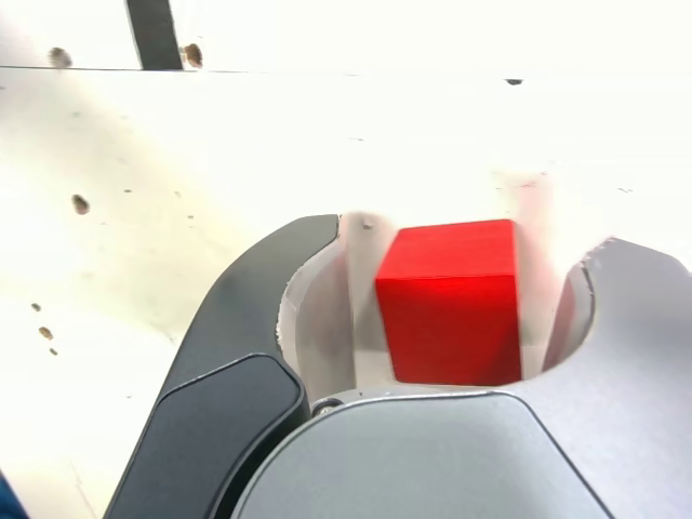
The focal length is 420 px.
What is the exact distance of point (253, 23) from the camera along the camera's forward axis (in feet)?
0.46

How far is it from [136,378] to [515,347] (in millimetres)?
237

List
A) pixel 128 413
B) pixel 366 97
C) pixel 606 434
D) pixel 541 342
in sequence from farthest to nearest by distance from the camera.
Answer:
1. pixel 128 413
2. pixel 541 342
3. pixel 366 97
4. pixel 606 434

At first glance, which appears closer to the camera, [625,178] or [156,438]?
[156,438]

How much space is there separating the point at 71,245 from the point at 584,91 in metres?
0.24

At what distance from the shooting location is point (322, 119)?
149mm

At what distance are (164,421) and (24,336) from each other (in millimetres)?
292

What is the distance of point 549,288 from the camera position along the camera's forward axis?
0.15 metres

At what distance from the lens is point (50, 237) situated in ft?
0.75

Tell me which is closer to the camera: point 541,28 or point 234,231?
point 541,28

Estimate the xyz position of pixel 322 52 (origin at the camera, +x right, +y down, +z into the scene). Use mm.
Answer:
(-7, -69, 139)

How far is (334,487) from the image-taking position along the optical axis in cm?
5.1

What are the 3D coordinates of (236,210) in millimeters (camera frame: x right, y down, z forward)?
(-45, -21, 179)

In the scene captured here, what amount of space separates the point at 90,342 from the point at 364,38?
243mm

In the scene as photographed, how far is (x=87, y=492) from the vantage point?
1.245 ft

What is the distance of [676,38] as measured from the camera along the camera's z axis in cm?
10.9

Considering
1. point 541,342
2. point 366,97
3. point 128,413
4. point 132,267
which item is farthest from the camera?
point 128,413

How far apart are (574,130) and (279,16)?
0.10 meters

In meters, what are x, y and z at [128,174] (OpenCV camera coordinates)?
(-0.097, -0.039, 0.189)

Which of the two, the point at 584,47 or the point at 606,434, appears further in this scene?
the point at 584,47

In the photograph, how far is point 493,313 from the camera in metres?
0.12

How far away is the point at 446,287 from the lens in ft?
0.38

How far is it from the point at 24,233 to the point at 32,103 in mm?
81
